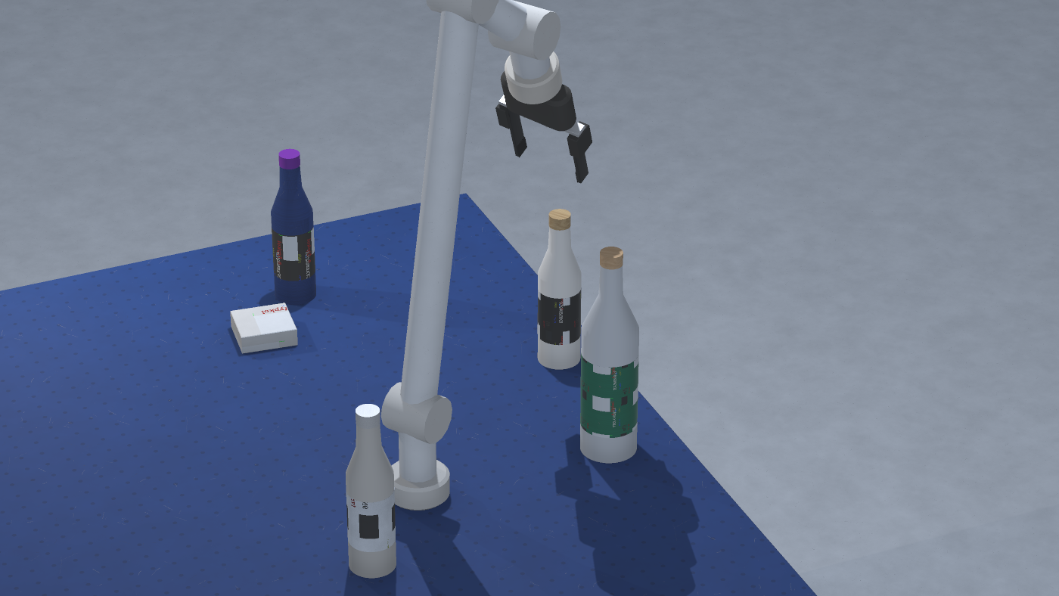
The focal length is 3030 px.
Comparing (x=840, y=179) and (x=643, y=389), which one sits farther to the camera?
(x=840, y=179)

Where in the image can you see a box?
(263,327)

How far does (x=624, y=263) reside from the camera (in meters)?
5.995

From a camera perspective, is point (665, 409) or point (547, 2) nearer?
point (665, 409)

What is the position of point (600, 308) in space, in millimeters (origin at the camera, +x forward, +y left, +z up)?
(3921, -93, -13)

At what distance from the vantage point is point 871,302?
586.5cm

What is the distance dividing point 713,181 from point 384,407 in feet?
8.209

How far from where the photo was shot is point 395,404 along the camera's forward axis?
3.872 meters

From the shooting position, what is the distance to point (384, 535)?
377.0 cm

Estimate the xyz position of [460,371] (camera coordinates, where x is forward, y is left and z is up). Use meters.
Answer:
(4.214, 0.096, -0.103)

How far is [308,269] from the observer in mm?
4349

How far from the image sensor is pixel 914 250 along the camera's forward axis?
6.039 m

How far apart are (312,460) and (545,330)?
39.4 cm

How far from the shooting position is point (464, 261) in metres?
4.477

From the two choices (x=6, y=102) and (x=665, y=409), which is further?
(x=6, y=102)

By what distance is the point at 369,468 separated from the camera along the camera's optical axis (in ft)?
12.210

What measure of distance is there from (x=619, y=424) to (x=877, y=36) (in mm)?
3058

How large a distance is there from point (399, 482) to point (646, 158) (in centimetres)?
254.6
